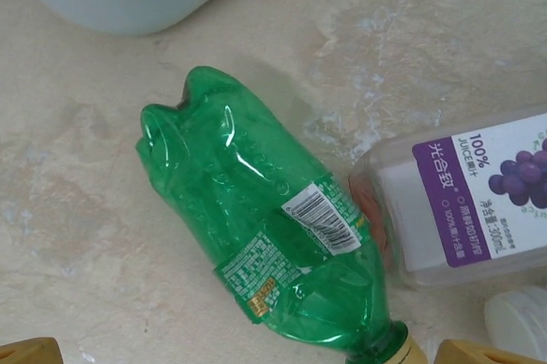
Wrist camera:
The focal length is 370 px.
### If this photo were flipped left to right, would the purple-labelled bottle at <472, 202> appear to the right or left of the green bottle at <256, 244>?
left

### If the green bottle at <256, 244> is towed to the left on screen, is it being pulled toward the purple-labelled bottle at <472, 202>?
no

